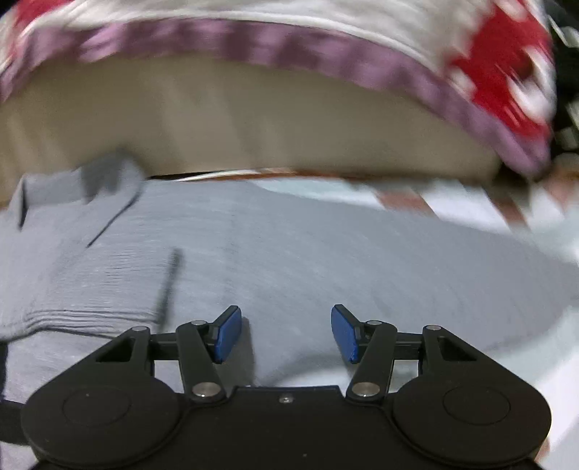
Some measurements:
<question>Say the depth of the ribbed cuff at (72,311). In inches, please. Just the number.</question>
<answer>6.2</answer>
<question>what depth is the spot at (237,231) at
In inches, please. Just the number.</question>
<answer>8.9</answer>
<question>Could you estimate how far the spot at (301,276) is from the camera? In inches, please. Just the number.</question>
<answer>7.9</answer>
<question>Which of these two is further from the camera: the spot at (211,240), the spot at (251,178)?</question>
<answer>spot at (251,178)</answer>
<question>Between the spot at (163,206) and the spot at (127,238), which is at greater depth?</question>
<answer>spot at (163,206)</answer>
<question>At what distance from the camera does the spot at (270,229) appear? In inches, please. Just the number.</question>
<answer>9.2</answer>
<question>Taking depth into account, what's the distance between the ribbed cuff at (72,311) and the spot at (251,178)? In inches, please. Just the number.</question>
<answer>9.9</answer>
